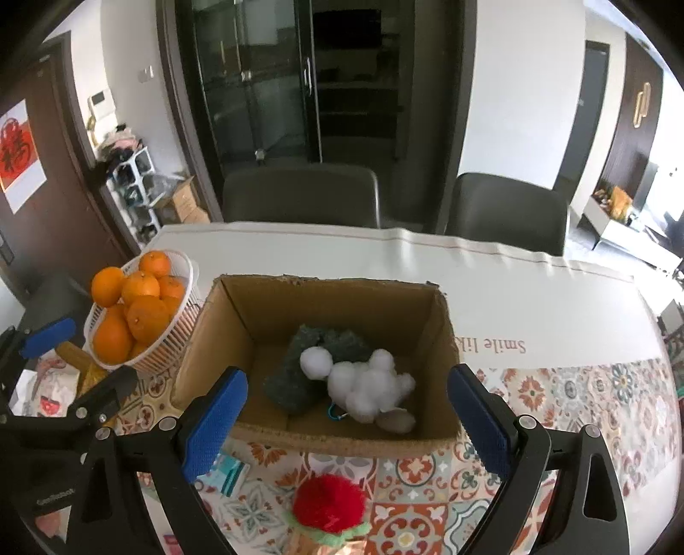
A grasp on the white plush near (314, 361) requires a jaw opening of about 3.5 centimetres.
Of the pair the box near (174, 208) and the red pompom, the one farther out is the box.
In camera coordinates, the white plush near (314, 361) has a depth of 26.3 centimetres.
